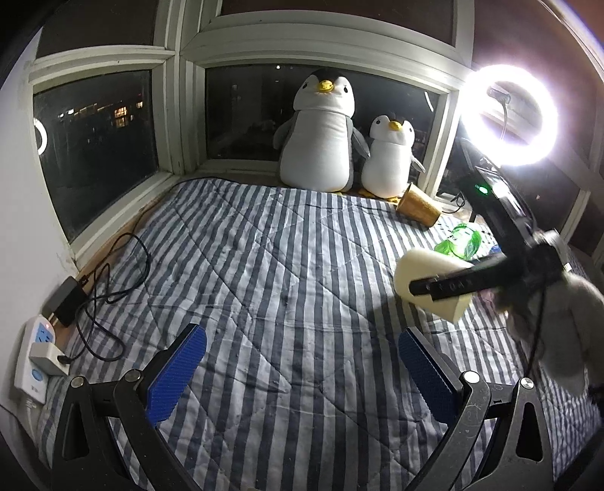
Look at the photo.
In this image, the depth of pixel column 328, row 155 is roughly 46.6 cm.
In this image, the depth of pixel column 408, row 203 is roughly 43.0 cm.
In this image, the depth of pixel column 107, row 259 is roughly 29.6 cm.
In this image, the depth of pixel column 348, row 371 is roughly 21.8 cm.
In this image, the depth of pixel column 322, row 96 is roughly 39.3 cm.
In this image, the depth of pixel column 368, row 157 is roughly 49.6 cm.
